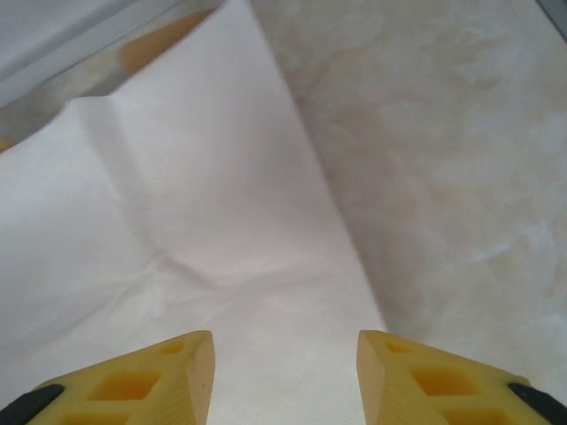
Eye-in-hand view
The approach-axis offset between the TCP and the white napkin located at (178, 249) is 6.9 centimeters.
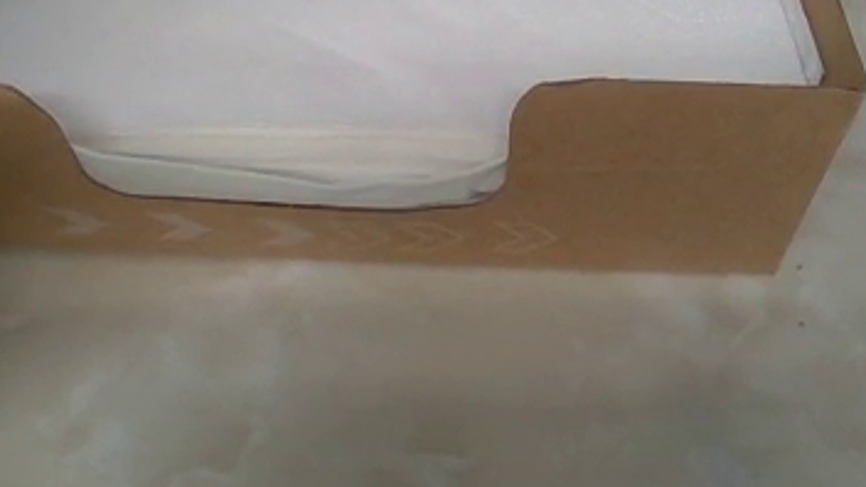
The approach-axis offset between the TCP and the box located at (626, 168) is 9.1 centimeters.
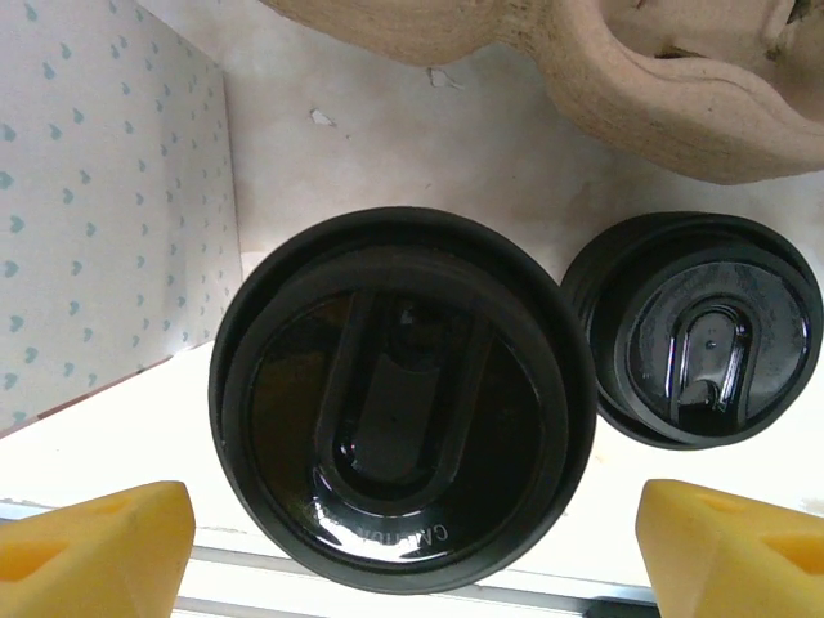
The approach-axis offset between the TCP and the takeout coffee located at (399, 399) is 1.6 centimeters.
